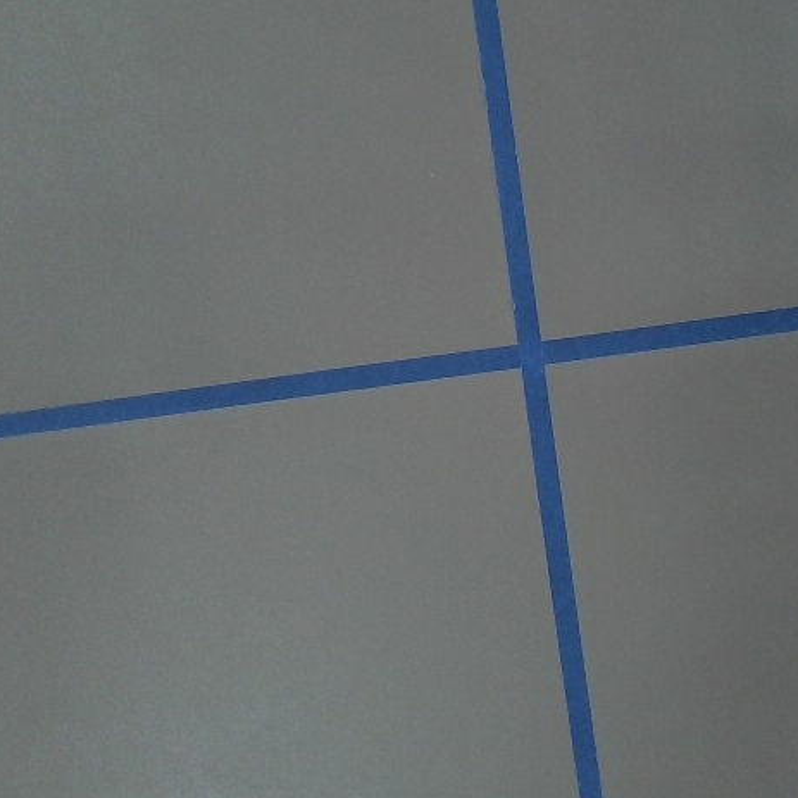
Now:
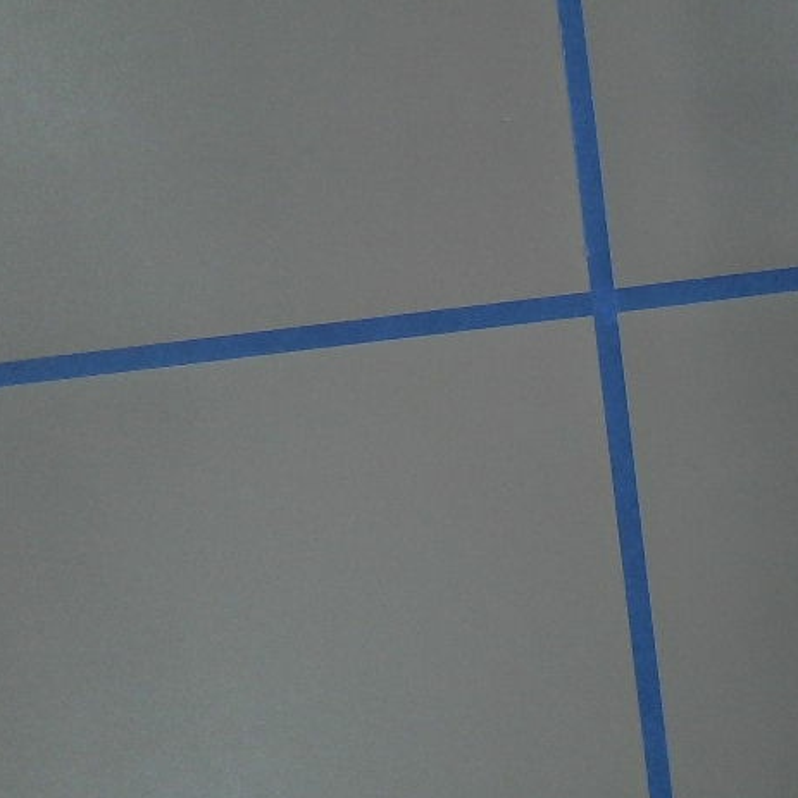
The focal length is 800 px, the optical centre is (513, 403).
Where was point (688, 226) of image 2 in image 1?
[614, 278]
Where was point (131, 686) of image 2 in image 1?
[85, 728]
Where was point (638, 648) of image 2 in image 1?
[571, 692]
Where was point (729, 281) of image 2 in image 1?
[656, 332]
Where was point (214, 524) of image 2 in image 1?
[158, 574]
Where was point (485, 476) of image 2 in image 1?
[418, 526]
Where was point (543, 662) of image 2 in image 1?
[479, 706]
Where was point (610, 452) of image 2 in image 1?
[541, 502]
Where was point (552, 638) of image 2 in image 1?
[487, 683]
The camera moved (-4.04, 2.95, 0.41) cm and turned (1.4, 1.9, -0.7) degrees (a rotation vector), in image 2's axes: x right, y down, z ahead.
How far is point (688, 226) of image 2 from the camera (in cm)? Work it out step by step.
In image 1: (614, 278)
Lens distortion: small
With the camera's turn undone = (614, 278) rotated by (-1.4, -1.9, 0.7) degrees = (588, 299)
Parallax in x = 588 - 688 = -100 px
Pixels from centre = 588 - 513 = 75 px
Depth = (focal length * move right - pixels from centre * move ahead) / parallax = (800 * (-4.04) - 75 * 0.41) / (-100) = (-3232 - 30.75) / (-100) = -3262.75 / (-100) = 32.6 cm
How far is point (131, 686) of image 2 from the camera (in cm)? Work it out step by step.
In image 1: (85, 728)
Lens distortion: small
With the camera's turn undone = (85, 728) rotated by (-1.4, -1.9, 0.7) degrees = (41, 752)
Parallax in x = 41 - 131 = -90 px
Pixels from centre = 41 - 513 = -472 px
Depth = (focal length * move right - pixels from centre * move ahead) / parallax = (800 * (-4.04) - (-472) * 0.41) / (-90) = (-3232 - (-193.52)) / (-90) = -3038.48 / (-90) = 33.8 cm
